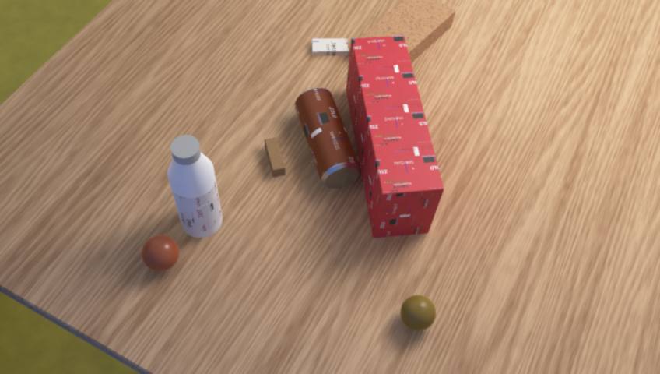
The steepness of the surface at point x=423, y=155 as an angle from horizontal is 0°.
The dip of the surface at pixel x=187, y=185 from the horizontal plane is 68°.
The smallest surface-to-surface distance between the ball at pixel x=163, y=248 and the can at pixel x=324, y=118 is 19.2 cm.
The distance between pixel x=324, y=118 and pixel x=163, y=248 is 26.0 cm.
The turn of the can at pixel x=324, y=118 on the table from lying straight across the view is 73°.
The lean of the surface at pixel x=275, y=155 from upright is 90°.
